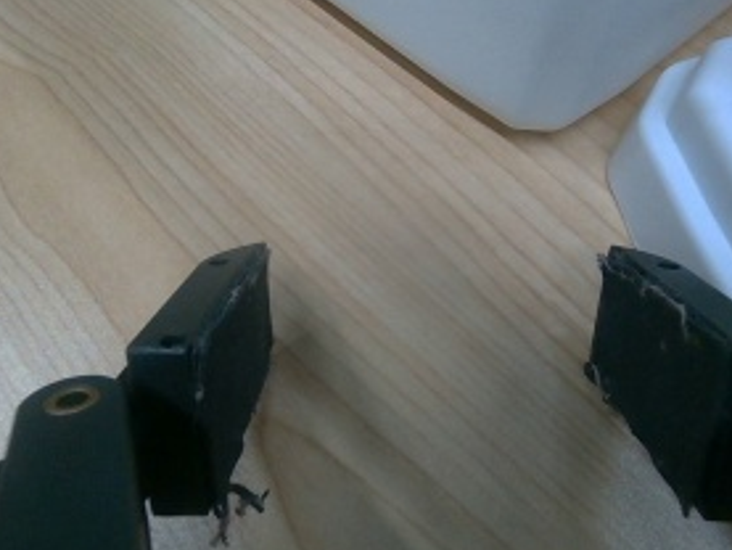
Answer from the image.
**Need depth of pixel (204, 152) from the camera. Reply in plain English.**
The distance from the camera to pixel (204, 152) is 13.2 centimeters.

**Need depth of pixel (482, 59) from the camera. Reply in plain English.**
The distance from the camera to pixel (482, 59) is 11.8 centimeters.

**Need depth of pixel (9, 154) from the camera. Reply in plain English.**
The distance from the camera to pixel (9, 154) is 13.3 centimeters.

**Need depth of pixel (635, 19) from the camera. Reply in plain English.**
The distance from the camera to pixel (635, 19) is 11.0 centimeters.

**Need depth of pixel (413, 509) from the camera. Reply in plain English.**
The distance from the camera to pixel (413, 509) is 9.5 centimeters.

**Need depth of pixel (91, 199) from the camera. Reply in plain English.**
The distance from the camera to pixel (91, 199) is 12.6 centimeters.

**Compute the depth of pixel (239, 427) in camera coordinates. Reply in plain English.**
Pixel (239, 427) appears at a camera distance of 7.8 centimeters.

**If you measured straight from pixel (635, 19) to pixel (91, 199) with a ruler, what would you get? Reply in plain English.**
Straight-line distance, pixel (635, 19) to pixel (91, 199): 11.9 centimeters.

